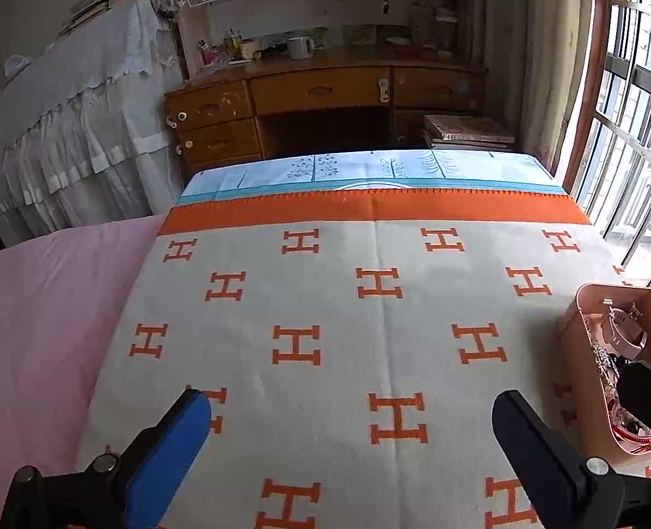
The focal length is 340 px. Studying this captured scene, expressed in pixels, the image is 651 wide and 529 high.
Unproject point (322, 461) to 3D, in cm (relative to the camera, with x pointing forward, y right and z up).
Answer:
(22.7, -0.5, -15.2)

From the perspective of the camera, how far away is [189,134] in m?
1.189

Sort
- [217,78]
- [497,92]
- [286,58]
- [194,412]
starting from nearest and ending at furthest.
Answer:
1. [194,412]
2. [497,92]
3. [217,78]
4. [286,58]

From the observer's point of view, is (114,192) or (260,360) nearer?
(260,360)

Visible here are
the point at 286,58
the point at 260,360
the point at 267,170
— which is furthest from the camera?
the point at 286,58

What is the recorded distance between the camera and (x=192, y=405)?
3.78 inches

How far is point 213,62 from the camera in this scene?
4.202ft

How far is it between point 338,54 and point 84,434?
1379mm

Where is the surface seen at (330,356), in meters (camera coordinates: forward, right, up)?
(0.295, 0.004, -0.083)

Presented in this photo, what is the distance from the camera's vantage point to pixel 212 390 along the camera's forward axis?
11.13 inches

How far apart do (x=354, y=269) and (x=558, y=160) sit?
683 millimetres

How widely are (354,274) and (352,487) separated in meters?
0.219

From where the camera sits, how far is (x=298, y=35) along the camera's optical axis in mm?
1338

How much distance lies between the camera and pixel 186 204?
0.530 m

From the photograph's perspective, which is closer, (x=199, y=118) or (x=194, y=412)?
(x=194, y=412)

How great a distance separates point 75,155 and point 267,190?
1226 millimetres

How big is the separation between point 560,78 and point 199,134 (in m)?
1.214

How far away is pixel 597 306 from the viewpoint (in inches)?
10.64

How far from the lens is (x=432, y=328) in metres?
0.303

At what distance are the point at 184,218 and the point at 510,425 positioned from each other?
513 mm

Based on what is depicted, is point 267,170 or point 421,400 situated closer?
point 421,400

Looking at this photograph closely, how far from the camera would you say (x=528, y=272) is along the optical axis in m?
0.338

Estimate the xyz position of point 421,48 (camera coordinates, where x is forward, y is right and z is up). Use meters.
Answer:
(1.175, 0.387, 0.938)
